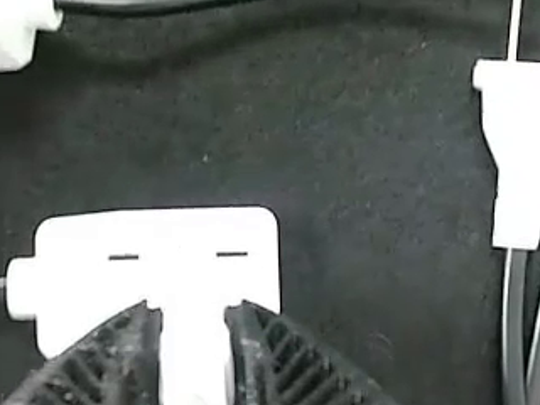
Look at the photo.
**Question:** Which has the larger distance to the camera, the spot at pixel (505, 199) or the white plug at (198, 380)?
**Answer:** the spot at pixel (505, 199)

**Question:** Find the distance between the white outlet socket at (164, 270) and the camera.
**Answer:** around 0.153 meters

**Question:** Distance, the white outlet socket at (164, 270) to the white plug at (198, 380)?
**Answer:** around 0.033 meters

**Question:** In this image, which is closer: the spot at pixel (257, 351) or the spot at pixel (503, 324)?
**Answer:** the spot at pixel (257, 351)

**Question:** nearer the camera? the spot at pixel (134, 340) or the spot at pixel (348, 232)
**Answer:** the spot at pixel (134, 340)

**Question:** camera to the spot at pixel (270, 75) distance pls
**Answer:** around 0.171 meters

